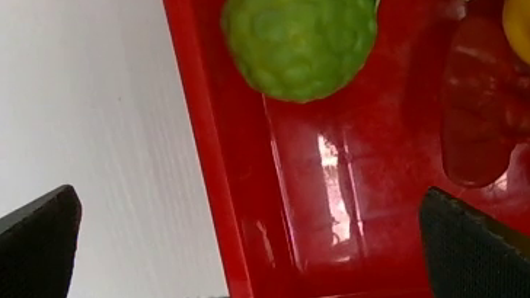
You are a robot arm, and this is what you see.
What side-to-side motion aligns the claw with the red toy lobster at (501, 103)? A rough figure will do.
Maybe 12 centimetres right.
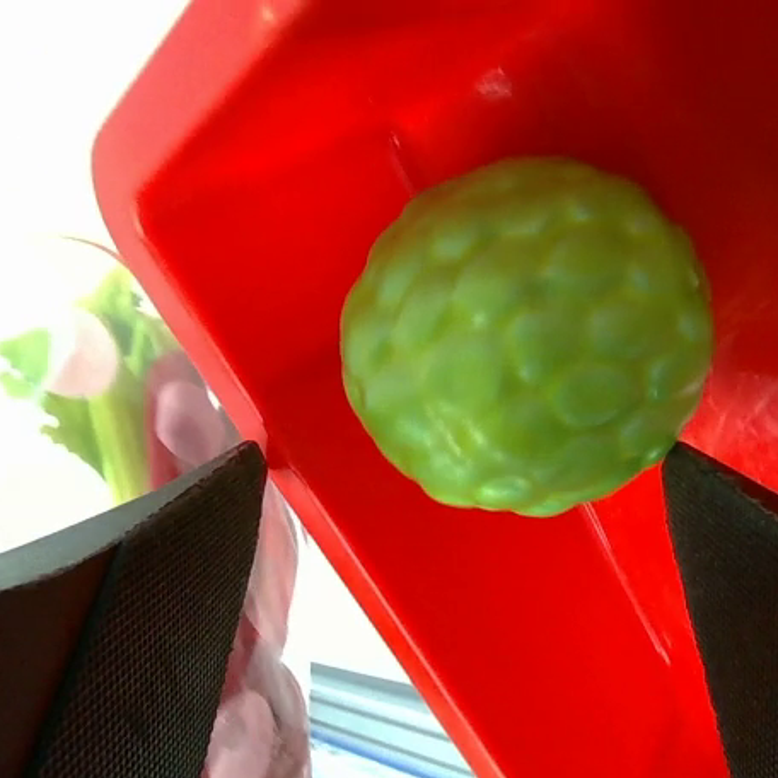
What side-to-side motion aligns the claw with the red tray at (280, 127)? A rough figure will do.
Maybe 4 centimetres left.
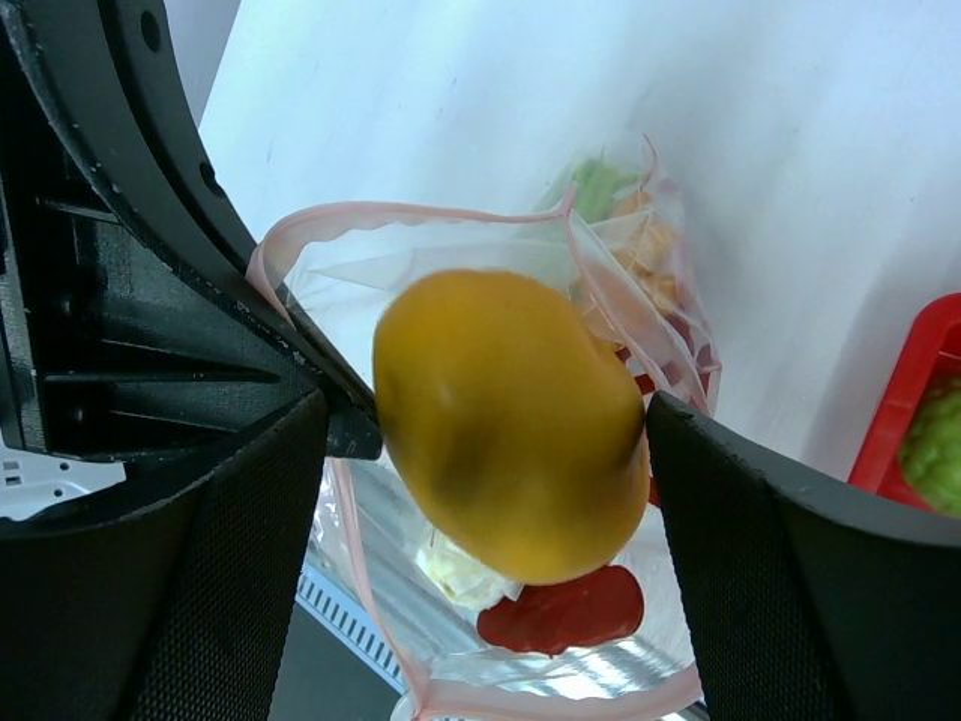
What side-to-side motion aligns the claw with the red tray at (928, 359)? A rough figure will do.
Maybe 21 centimetres right.
